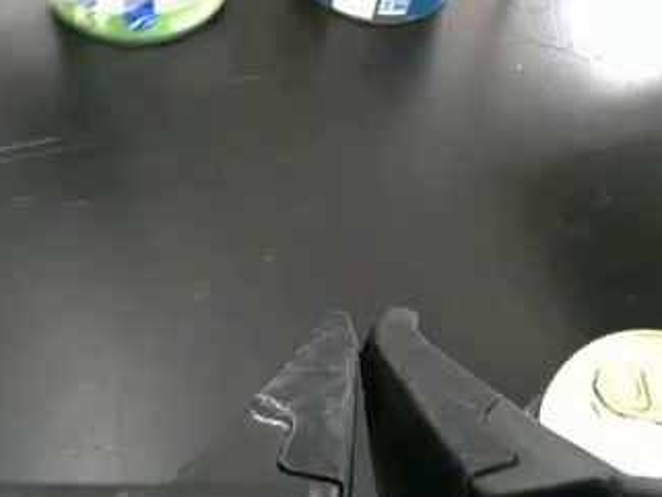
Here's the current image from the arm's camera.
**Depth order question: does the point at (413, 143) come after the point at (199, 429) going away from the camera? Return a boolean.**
True

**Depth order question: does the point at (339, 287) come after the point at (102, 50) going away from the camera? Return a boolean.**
False

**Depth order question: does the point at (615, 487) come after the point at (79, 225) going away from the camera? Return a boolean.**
False

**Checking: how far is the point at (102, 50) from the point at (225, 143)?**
About 7.1cm

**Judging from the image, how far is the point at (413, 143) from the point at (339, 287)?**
About 7.6cm

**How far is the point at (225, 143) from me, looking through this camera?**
About 26.3cm

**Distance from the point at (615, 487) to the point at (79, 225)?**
About 22.4cm

